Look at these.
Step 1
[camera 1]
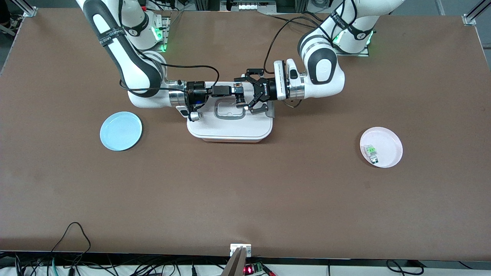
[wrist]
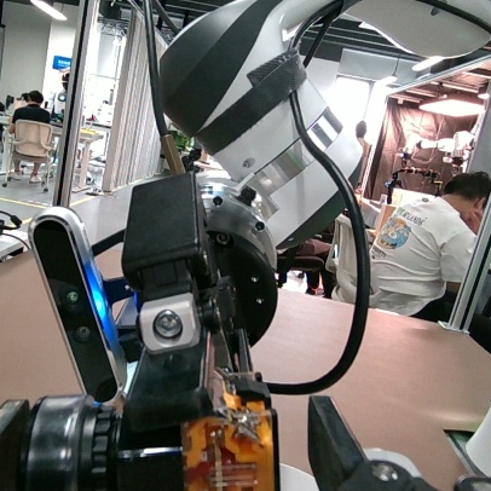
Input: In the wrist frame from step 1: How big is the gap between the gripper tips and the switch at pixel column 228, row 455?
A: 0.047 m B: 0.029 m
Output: B
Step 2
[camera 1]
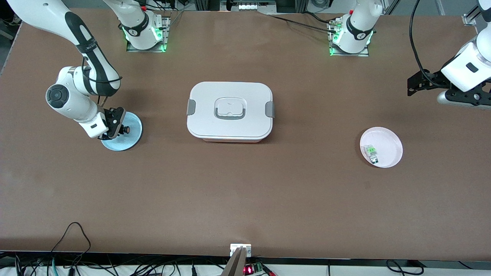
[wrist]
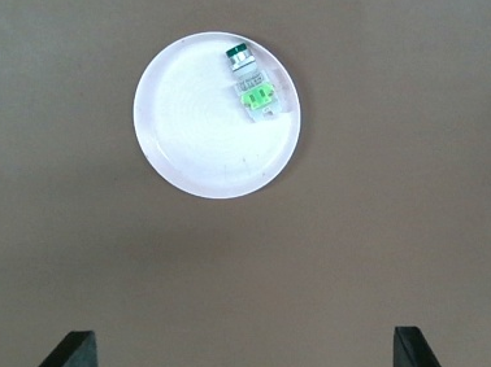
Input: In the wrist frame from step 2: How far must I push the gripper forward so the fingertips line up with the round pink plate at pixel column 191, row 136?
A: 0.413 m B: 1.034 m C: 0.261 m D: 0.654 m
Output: A
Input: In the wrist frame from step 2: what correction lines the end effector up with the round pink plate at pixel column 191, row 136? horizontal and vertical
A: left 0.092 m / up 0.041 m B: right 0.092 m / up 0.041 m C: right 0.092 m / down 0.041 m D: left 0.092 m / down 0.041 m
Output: A
